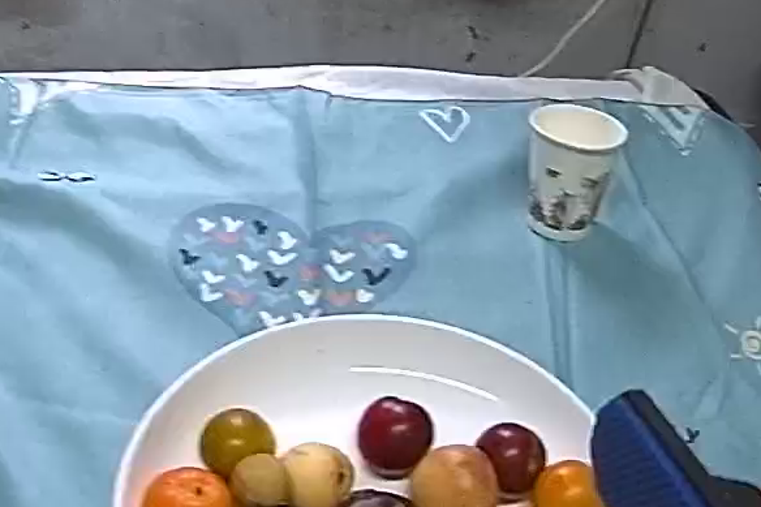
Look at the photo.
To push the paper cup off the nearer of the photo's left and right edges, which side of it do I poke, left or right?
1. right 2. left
2
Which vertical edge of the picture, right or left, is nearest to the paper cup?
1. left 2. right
2
